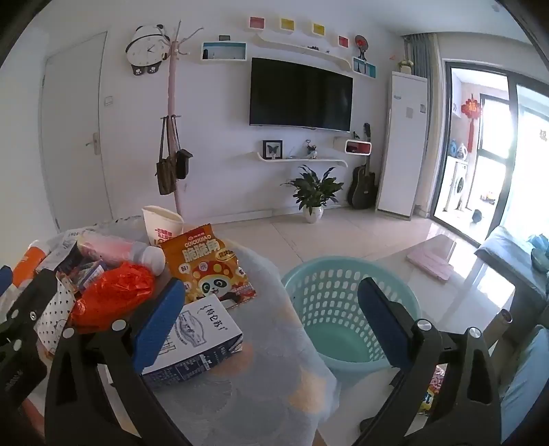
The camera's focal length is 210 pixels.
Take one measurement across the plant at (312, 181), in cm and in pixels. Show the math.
True size ≈ 43.4 cm
Edges: (303, 165), (325, 205)
Apparent size = √((325 − 303)² + (205 − 165)²) = 46 px
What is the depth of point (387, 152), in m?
1.976
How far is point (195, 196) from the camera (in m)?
1.721
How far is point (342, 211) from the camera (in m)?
2.232
